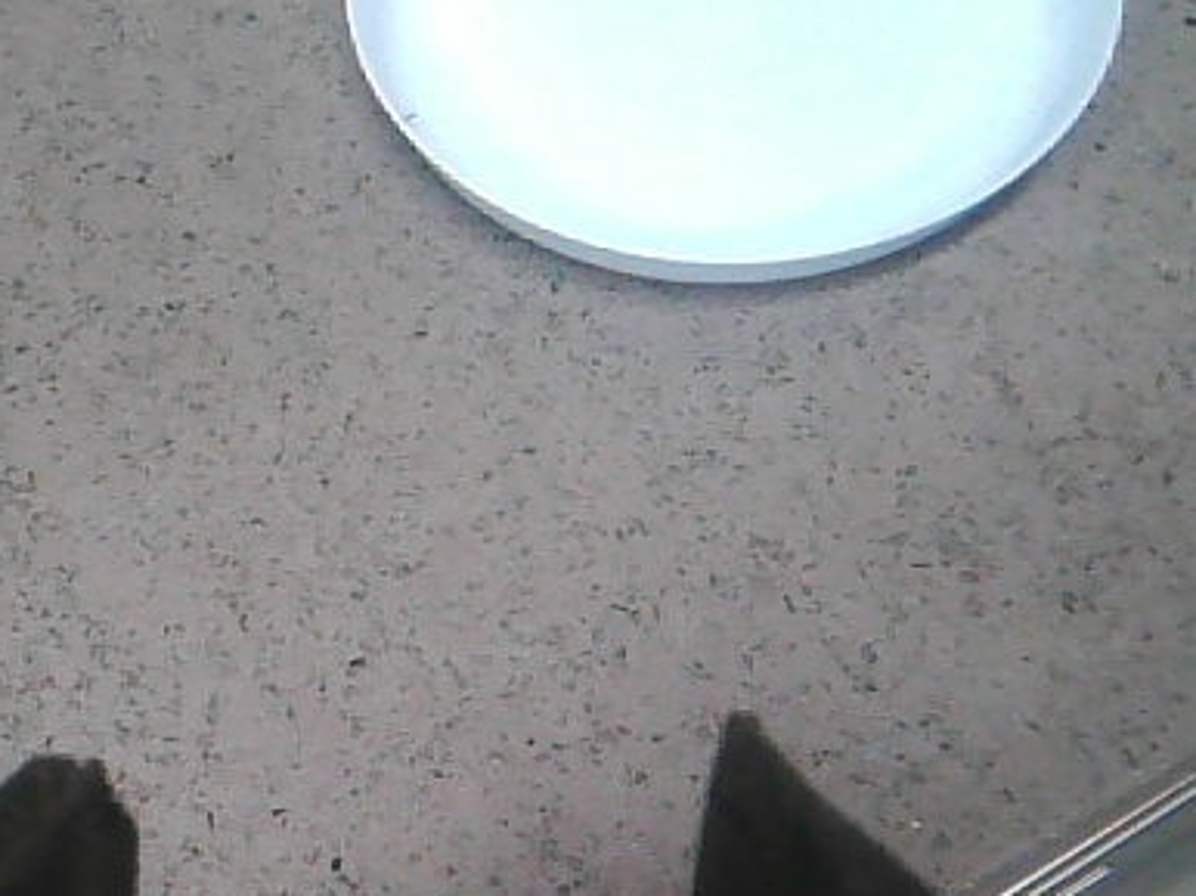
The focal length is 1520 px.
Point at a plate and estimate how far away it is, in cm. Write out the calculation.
Pixel: (723, 63)
Endpoints: (360, 63), (1107, 63)
Size in pixels = 1107 - 360 = 747 px
Actual size ≈ 17.2 cm
Depth = focal length × actual size / size in pixels = 1520 × 17.2 / 747 = 35.0 cm
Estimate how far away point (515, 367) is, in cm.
34.0
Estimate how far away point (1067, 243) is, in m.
0.343
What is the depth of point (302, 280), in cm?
35.7
